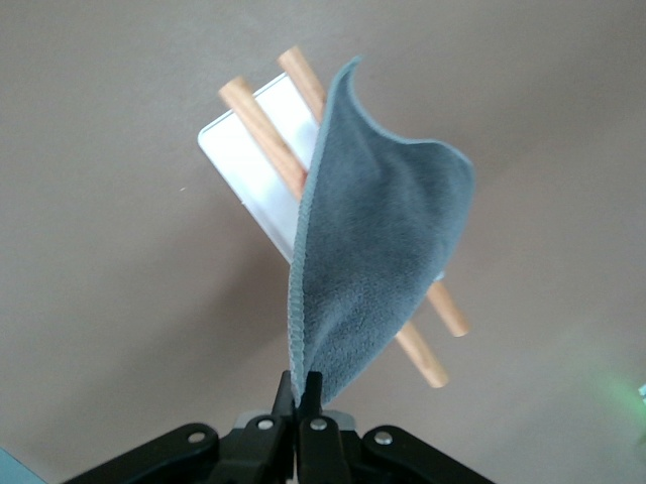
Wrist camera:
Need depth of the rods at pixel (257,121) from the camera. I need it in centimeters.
I'd say 20.6 centimeters.

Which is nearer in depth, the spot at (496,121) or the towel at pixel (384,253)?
The towel at pixel (384,253).

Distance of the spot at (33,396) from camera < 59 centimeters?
Yes.

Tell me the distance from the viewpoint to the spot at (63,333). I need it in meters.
0.331 meters, roughly.

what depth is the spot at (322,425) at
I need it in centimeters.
The spot at (322,425) sits about 11.7 centimeters away.

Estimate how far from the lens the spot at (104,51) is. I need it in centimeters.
It's 29.5 centimeters away.

